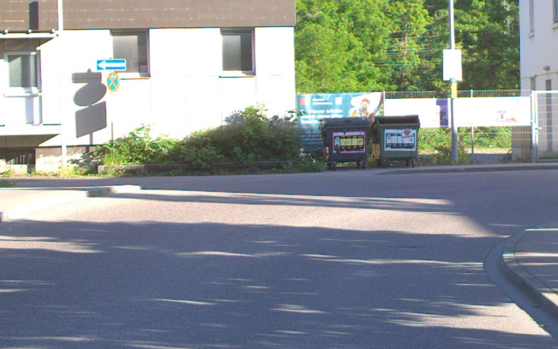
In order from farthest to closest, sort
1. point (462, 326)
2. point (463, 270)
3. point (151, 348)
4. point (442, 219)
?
point (442, 219)
point (463, 270)
point (462, 326)
point (151, 348)

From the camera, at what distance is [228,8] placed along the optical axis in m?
50.4

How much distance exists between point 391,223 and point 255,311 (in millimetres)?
11362

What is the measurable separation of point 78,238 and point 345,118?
90.2 feet

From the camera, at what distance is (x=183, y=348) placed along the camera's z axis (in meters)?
12.1

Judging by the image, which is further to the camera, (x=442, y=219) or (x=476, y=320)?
(x=442, y=219)

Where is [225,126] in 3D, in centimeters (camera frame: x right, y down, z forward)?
(-145, -129, 4980)

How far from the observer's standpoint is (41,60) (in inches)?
1974

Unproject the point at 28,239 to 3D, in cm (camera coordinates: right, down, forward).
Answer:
(-314, 81, 2291)

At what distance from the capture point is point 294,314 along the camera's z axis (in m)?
14.1

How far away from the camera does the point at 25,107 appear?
5004 cm

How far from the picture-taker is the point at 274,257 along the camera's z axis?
64.7 feet

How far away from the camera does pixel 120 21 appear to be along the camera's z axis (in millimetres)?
50127

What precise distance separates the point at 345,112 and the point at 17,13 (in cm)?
934

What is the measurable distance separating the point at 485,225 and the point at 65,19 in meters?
27.0

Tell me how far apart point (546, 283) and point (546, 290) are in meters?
0.05

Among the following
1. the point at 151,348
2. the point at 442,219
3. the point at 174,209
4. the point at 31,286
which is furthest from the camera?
the point at 174,209

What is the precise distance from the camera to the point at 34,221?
26275 mm

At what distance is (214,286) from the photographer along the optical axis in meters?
16.4

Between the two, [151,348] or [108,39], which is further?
[108,39]

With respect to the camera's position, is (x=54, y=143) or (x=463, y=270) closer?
(x=463, y=270)

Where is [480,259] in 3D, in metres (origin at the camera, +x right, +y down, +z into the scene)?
(2.16, 0.91, 19.52)

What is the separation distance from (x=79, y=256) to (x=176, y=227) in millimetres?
4762
